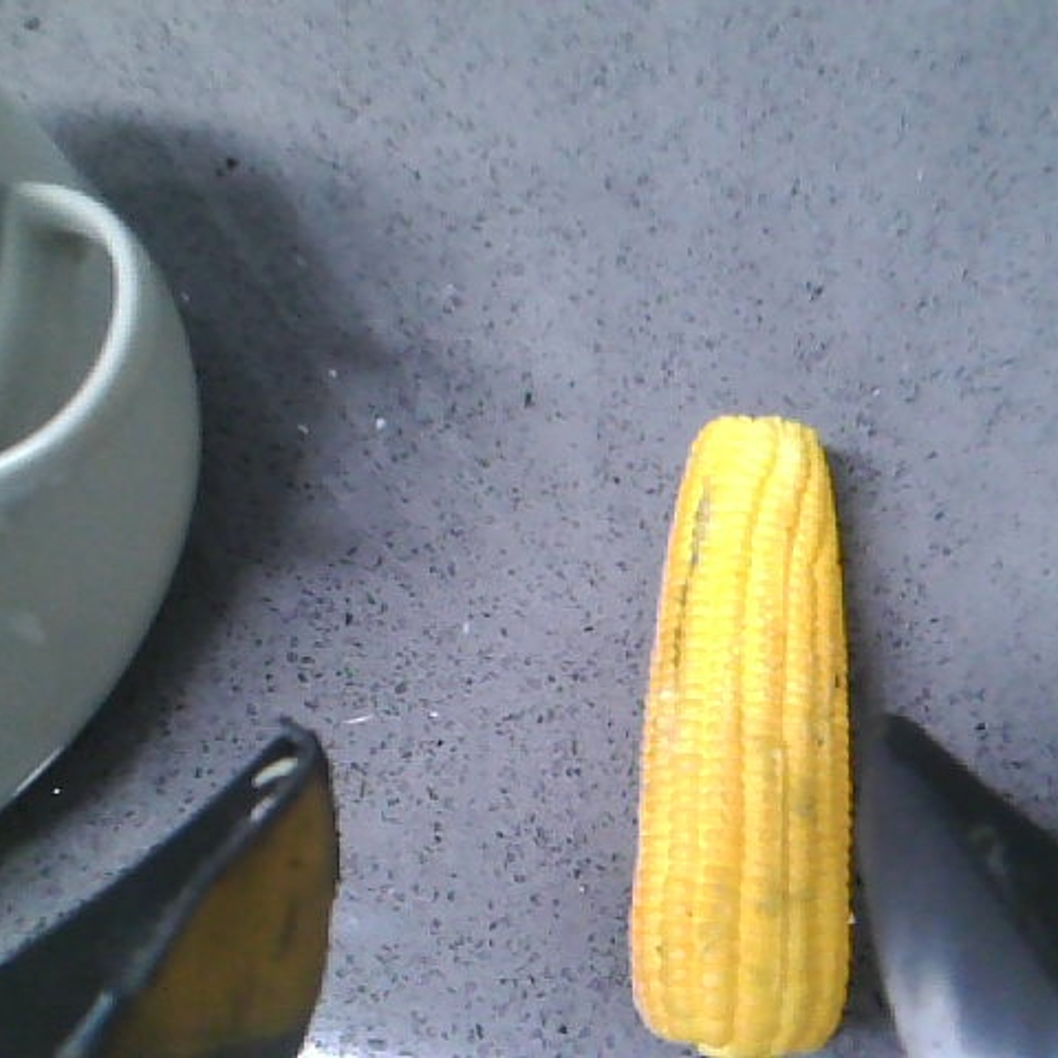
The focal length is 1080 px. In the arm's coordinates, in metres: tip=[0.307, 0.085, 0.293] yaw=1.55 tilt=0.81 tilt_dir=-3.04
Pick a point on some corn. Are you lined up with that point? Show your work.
Corn: at (739, 926)
Going straight down, the gripper lands at: (670, 907)
Offset right in the picture ≈ 0.014 m
Offset up in the picture ≈ -0.005 m
Picture right, in the arm's axes = (cos(yaw), sin(yaw)) = (cos(1.55), sin(1.55)) = (0.021, 1.000)
Picture up, in the arm's axes = (-sin(yaw), cos(yaw)) = (-1.000, 0.021)
Move = offset right × picture right + offset up × picture up = 0.014 × (0.021, 1.000) + (-0.005) × (-1.000, 0.021) = (0.005, 0.014) m
Target = tip + move = (0.307, 0.085) + (0.005, 0.014) = (0.312, 0.099) m
Length of the move = √(0.005² + 0.014²) = 0.015 m
Lined up (within 0.02 m)? 0.015 < 0.02, so yes
